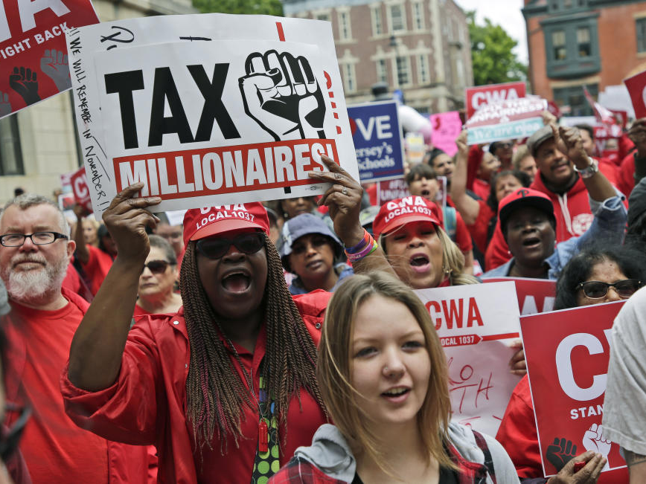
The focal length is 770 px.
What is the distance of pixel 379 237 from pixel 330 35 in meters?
1.97

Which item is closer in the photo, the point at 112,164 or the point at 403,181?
the point at 112,164

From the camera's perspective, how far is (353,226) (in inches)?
118

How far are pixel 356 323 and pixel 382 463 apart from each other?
16.1 inches

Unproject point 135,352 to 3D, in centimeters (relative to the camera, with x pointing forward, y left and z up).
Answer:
(264, 64, -38)

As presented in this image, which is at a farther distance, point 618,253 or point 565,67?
point 565,67

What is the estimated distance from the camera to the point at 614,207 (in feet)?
15.3

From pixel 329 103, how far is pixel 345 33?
6192cm

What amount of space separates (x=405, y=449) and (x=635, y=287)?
5.63 feet

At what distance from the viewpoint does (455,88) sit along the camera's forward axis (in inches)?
2678

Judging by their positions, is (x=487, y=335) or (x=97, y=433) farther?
(x=487, y=335)

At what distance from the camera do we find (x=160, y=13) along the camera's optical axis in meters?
23.6

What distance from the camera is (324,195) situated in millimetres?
2875

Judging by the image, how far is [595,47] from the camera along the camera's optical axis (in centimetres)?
5108

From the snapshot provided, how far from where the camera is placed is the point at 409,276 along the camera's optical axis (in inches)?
137

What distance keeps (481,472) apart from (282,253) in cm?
328

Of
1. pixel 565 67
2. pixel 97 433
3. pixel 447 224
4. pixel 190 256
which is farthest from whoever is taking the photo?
pixel 565 67

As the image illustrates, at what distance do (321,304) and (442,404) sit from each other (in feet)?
2.76

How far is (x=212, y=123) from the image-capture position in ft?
9.26

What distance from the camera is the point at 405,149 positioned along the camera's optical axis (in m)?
15.6

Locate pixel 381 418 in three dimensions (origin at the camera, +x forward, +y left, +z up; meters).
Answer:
(2.20, -0.17, -0.51)

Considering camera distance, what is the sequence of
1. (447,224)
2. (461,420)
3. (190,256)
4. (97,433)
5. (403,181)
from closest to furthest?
1. (97,433)
2. (190,256)
3. (461,420)
4. (447,224)
5. (403,181)

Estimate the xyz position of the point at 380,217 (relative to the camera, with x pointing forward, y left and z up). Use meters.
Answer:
(5.02, -0.38, 0.16)
